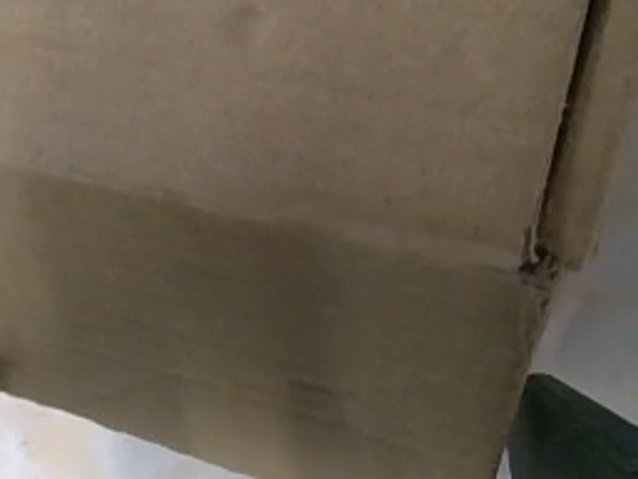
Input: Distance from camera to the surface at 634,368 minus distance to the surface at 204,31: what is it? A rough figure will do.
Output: Measured from the camera, the surface at 634,368 sits behind the surface at 204,31 by 6 cm.
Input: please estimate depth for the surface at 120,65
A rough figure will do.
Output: Relative to the camera, the surface at 120,65 sits at a depth of 10 cm.
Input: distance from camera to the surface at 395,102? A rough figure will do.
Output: The camera's distance to the surface at 395,102 comes out to 10 cm.
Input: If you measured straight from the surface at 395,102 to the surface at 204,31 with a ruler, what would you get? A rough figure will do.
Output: Between the surface at 395,102 and the surface at 204,31, the distance is 2 cm.
